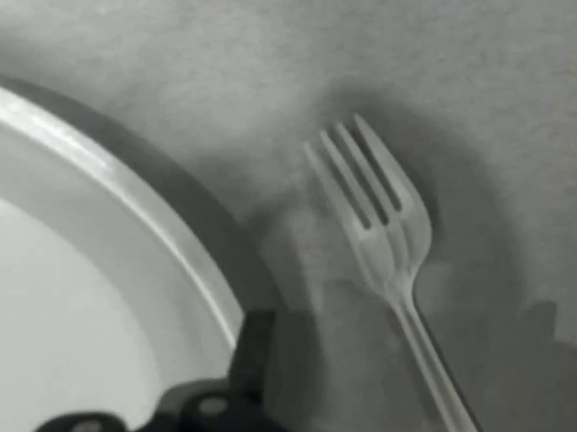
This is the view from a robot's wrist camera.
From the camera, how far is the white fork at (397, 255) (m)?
0.214
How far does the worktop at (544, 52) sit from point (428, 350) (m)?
0.095
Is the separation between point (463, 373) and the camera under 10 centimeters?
No
